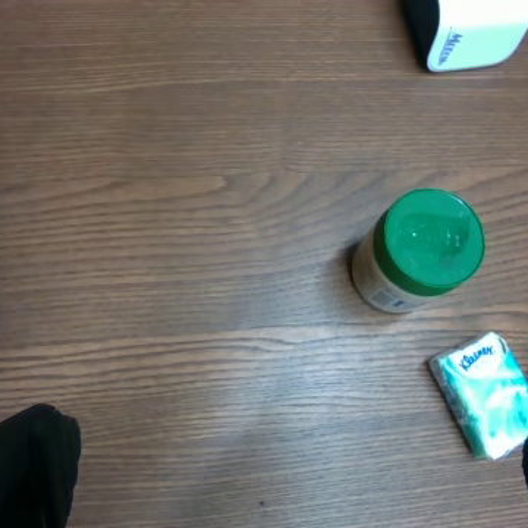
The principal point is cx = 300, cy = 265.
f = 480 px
where is the teal packet relative to the camera? answer as x, y, z in cm, using x right, y down, z forward.
(13.4, 9.5, 32.4)

